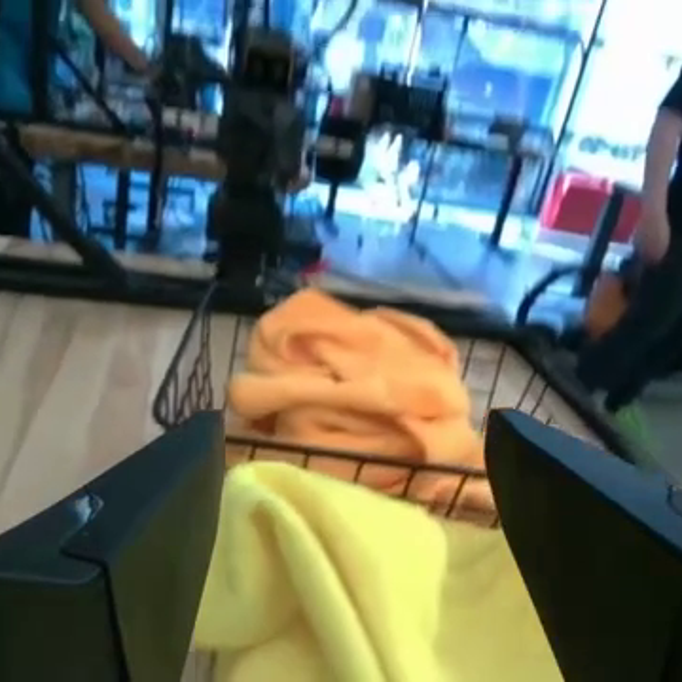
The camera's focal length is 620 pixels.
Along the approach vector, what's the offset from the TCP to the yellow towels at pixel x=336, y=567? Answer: 81 mm.
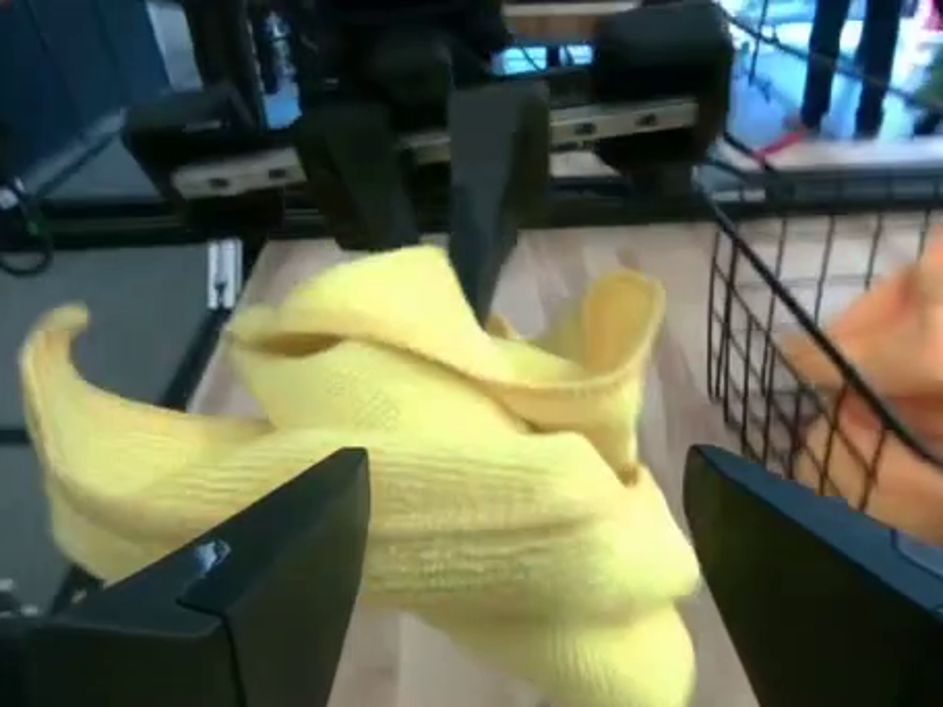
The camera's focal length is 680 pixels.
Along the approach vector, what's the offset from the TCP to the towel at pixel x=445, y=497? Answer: 10 mm.
